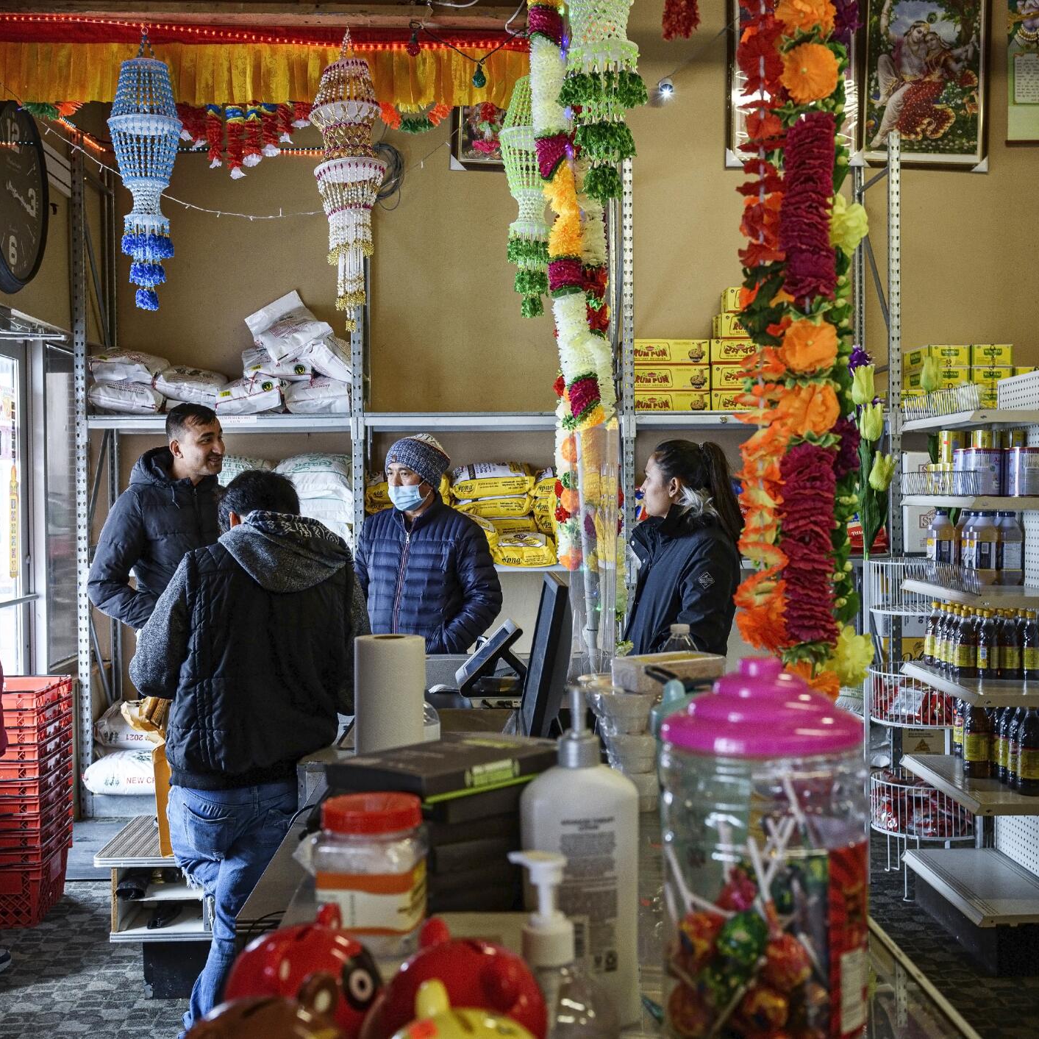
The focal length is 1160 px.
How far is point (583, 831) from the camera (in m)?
1.207
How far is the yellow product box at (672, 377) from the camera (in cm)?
558.2
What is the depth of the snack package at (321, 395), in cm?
571.5
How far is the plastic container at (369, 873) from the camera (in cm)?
110.0
